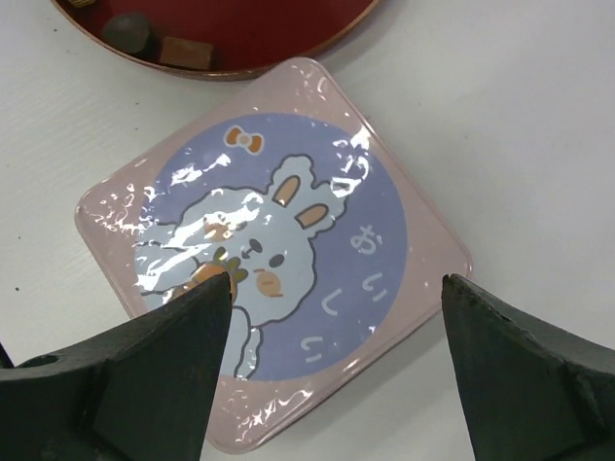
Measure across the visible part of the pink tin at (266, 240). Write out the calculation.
Actual size ≈ 18.0 cm
Opposite edges: (190, 125), (356, 374)
Size in pixels = √((356 − 190)² + (374 − 125)²) = 299 px
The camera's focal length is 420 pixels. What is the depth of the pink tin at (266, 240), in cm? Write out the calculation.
Depth = focal length × actual size ÷ size in pixels = 420 × 18.0 ÷ 299 = 25.3 cm
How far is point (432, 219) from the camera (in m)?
0.251
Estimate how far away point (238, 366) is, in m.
0.237
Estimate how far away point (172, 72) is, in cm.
30.6
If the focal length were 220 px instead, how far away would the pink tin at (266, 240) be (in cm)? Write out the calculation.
Depth = focal length × actual size ÷ size in pixels = 220 × 18.0 ÷ 299 = 13.2 cm
